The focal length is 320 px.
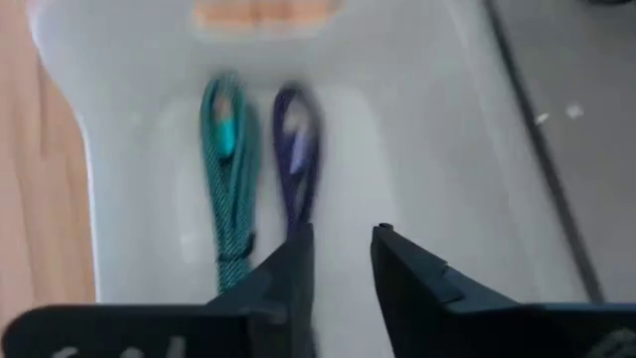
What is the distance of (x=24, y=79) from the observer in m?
0.16

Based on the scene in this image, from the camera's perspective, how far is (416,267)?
74mm

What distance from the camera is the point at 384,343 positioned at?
0.16 m

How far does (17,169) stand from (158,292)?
8.7cm

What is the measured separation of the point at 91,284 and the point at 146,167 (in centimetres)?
5.8

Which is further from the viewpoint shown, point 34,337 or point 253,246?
point 253,246

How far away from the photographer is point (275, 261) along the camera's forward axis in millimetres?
78

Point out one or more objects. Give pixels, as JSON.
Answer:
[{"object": "purple-blue cable", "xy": [296, 158]}, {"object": "teal cable", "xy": [224, 179]}]

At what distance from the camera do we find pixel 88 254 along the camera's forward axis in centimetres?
14.7

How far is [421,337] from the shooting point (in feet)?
0.22

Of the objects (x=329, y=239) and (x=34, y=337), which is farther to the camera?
(x=329, y=239)

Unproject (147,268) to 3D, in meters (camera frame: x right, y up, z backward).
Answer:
(-0.079, -0.041, -0.150)

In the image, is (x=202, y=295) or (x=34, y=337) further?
(x=202, y=295)

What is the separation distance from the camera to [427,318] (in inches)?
2.51

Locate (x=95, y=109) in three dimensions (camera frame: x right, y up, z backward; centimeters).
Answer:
(-11.0, 3.6, -16.1)

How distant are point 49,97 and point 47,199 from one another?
0.05 meters

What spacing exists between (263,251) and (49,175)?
10.7 centimetres

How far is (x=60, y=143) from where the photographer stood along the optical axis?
0.15 meters
